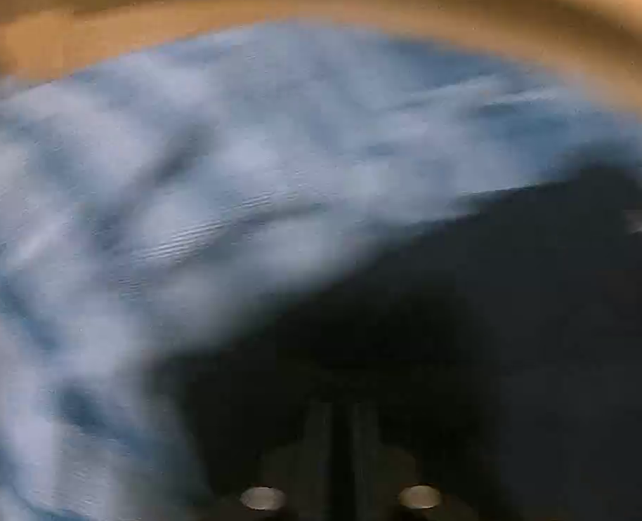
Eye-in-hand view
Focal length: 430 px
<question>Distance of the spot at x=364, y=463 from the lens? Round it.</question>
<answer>9 cm</answer>
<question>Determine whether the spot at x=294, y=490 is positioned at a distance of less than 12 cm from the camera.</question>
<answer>Yes</answer>
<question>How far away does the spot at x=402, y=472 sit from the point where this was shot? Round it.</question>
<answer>9 cm</answer>
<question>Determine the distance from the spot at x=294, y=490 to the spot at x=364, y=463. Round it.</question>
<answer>2 cm</answer>
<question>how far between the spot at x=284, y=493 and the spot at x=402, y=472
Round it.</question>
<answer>3 cm</answer>
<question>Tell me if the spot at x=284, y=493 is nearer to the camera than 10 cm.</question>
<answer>Yes</answer>
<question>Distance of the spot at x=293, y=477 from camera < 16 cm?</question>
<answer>Yes</answer>
